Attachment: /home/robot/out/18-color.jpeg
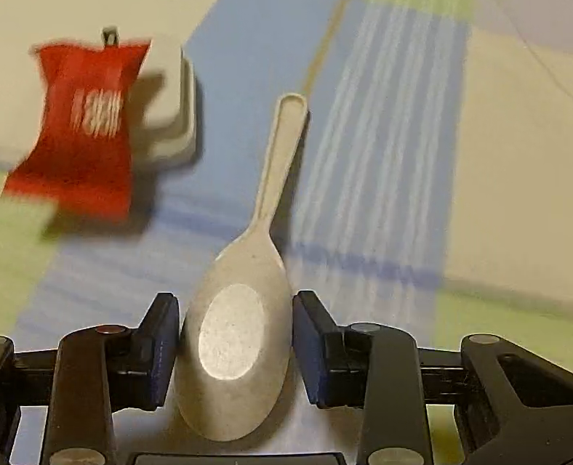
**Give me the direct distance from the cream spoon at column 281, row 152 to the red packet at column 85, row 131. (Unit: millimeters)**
75

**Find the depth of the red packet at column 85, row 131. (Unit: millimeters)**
177

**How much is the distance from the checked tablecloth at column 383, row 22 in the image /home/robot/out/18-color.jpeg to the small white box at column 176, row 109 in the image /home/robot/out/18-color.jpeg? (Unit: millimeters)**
145

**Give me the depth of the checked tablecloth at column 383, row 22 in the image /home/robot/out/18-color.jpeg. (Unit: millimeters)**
287

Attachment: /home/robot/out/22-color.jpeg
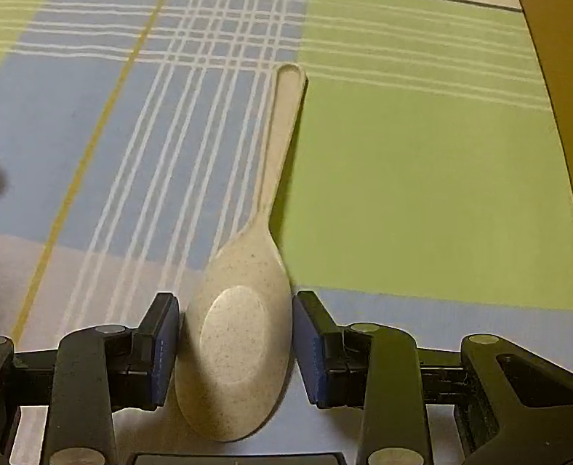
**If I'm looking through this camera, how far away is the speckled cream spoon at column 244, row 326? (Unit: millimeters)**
139

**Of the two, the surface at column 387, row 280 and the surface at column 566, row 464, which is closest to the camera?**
surface at column 566, row 464

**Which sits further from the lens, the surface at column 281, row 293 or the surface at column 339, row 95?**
surface at column 339, row 95

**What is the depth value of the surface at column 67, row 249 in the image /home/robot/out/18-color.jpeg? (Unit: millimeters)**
199

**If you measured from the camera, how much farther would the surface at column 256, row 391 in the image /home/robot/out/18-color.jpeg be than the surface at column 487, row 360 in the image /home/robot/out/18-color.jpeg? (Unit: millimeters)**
49

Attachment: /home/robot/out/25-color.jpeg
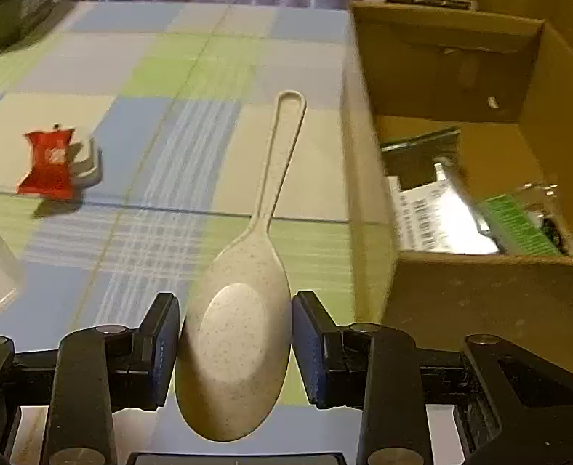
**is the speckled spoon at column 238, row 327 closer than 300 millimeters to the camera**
Yep

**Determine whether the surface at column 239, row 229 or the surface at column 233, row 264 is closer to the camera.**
surface at column 233, row 264

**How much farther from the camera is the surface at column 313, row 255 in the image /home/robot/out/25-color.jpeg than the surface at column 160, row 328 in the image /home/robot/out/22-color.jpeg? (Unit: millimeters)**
315

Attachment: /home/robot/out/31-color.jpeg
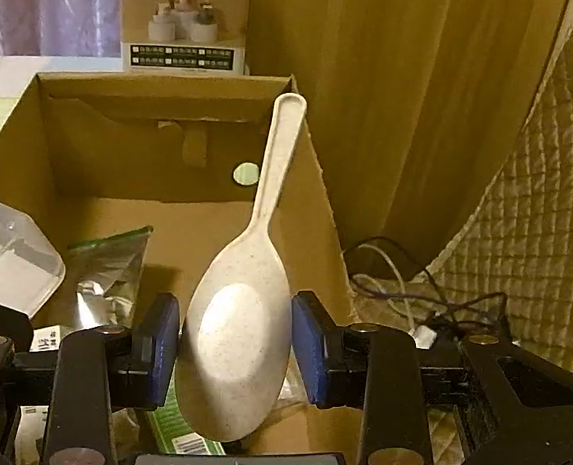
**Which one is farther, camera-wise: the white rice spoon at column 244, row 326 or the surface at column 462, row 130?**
surface at column 462, row 130

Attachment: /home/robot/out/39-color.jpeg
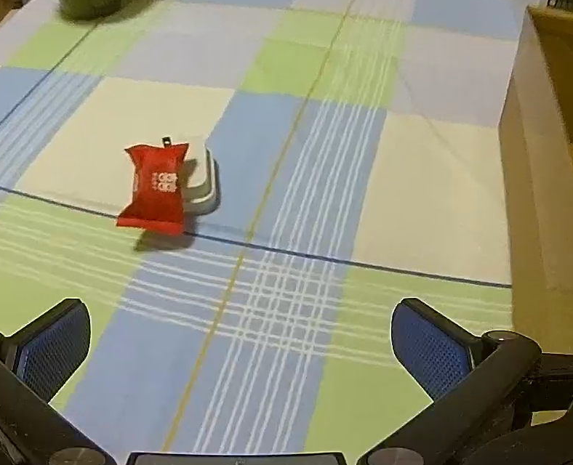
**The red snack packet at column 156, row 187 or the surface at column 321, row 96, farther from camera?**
surface at column 321, row 96

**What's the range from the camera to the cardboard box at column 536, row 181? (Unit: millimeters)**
323

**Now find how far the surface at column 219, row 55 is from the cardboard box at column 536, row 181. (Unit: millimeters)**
356

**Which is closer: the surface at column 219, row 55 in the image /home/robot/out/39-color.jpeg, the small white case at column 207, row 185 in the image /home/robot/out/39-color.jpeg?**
small white case at column 207, row 185 in the image /home/robot/out/39-color.jpeg

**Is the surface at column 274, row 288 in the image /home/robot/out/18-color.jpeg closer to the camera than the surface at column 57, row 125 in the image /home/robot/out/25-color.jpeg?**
Yep

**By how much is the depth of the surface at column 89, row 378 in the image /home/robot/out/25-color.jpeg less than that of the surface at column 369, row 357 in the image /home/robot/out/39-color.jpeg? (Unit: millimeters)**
255

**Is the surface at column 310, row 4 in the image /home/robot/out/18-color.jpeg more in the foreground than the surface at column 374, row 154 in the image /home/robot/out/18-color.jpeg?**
Nope

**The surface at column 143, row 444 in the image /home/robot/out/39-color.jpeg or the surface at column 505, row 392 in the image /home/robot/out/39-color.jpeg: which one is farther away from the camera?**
surface at column 143, row 444 in the image /home/robot/out/39-color.jpeg

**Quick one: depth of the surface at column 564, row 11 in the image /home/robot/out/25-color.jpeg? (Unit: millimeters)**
755

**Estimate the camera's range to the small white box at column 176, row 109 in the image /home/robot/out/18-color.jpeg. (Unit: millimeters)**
206

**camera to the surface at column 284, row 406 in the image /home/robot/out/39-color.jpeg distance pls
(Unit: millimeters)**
315

